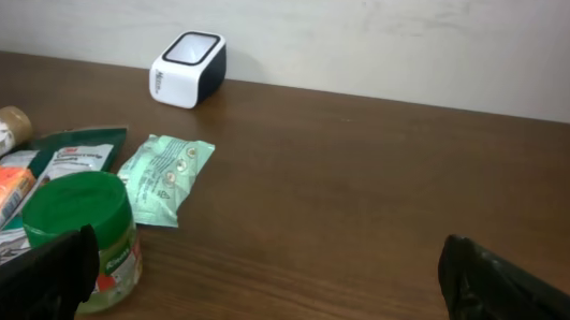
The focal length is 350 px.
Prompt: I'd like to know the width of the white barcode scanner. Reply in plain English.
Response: The white barcode scanner: about 12.5 cm.

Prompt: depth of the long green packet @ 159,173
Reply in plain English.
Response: Estimated at 33.7 cm.

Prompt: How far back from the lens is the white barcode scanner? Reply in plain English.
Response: 52.4 cm.

